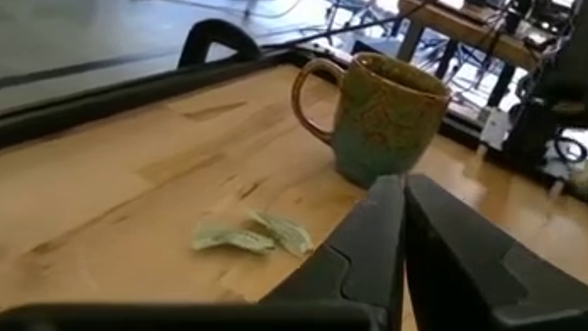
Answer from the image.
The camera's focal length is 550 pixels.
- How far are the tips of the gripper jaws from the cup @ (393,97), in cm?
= 39.0
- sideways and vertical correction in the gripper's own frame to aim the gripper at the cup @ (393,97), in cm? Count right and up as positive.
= [2.1, -10.9]
